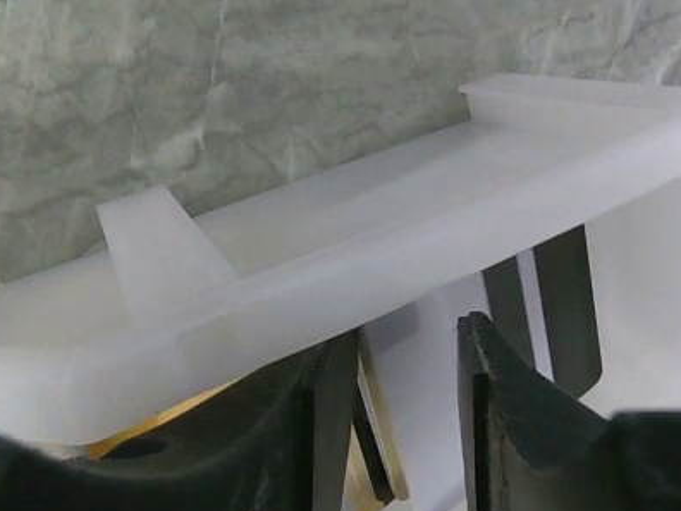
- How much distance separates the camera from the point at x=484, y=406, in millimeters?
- Somewhere near 92 mm.
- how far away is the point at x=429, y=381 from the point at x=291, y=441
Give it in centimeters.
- It's about 8.6 cm.
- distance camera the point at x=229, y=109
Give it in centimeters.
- That's 15.6 cm.
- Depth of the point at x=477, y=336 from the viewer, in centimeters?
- Its depth is about 12.1 cm.
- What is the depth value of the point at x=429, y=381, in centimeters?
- It's about 16.8 cm away.
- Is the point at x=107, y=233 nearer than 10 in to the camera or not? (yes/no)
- yes
